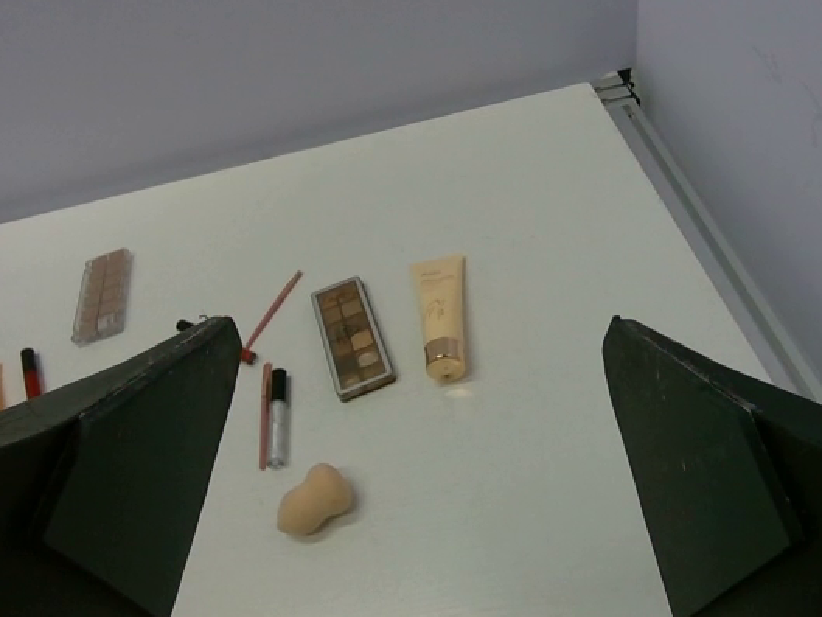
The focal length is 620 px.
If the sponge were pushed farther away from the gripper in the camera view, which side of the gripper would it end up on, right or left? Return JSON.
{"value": "left"}
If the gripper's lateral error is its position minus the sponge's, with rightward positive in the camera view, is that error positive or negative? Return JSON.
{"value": "positive"}
